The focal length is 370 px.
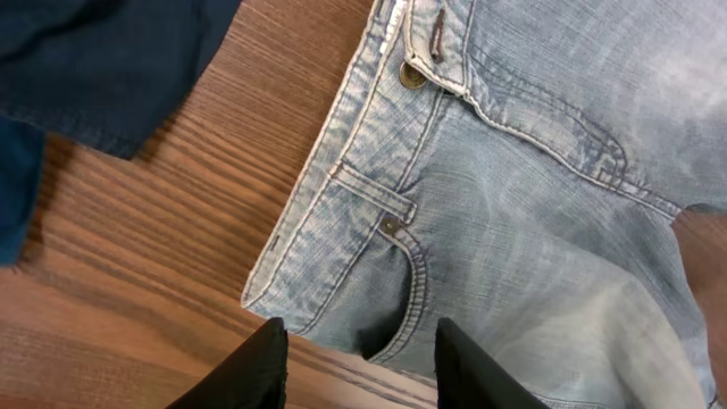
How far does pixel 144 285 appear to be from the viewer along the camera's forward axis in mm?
214

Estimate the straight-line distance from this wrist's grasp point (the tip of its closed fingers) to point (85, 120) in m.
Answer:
0.15

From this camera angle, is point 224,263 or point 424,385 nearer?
point 224,263

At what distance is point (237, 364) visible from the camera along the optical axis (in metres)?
0.07

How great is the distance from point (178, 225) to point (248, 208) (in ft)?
0.13

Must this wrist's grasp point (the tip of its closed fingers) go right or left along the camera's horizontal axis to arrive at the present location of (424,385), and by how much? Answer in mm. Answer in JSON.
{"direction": "right", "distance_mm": 48}

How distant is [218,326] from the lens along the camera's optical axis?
0.761 ft

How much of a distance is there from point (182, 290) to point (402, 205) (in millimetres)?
141

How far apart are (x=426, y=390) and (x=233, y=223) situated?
0.646ft

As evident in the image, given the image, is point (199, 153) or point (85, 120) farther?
point (199, 153)

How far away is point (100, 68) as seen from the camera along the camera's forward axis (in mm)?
165

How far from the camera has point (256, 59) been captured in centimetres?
19.5

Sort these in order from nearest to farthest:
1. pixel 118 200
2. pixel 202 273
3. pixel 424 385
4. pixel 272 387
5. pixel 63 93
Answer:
pixel 272 387, pixel 63 93, pixel 118 200, pixel 202 273, pixel 424 385

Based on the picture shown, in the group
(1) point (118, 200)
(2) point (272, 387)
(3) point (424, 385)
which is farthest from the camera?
(3) point (424, 385)

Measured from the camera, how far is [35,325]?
0.677 feet

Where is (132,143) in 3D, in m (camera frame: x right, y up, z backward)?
(-0.111, 0.030, -0.175)

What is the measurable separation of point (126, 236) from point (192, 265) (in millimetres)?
38

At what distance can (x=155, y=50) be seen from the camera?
0.570 feet

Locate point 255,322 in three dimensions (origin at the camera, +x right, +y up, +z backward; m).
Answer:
(-0.070, -0.075, -0.237)

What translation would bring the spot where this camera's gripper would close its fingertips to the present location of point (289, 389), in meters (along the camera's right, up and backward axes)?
(-0.052, -0.095, -0.162)

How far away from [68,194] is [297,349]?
0.16m

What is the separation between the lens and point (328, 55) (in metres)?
0.20

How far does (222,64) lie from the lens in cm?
19.2

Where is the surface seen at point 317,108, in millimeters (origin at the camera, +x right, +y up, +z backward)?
(-27, 55, -210)

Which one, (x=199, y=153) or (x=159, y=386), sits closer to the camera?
(x=199, y=153)

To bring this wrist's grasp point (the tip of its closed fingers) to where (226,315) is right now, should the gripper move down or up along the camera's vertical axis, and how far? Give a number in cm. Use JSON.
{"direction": "down", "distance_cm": 3.5}

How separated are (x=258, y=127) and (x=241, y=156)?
1.9 centimetres
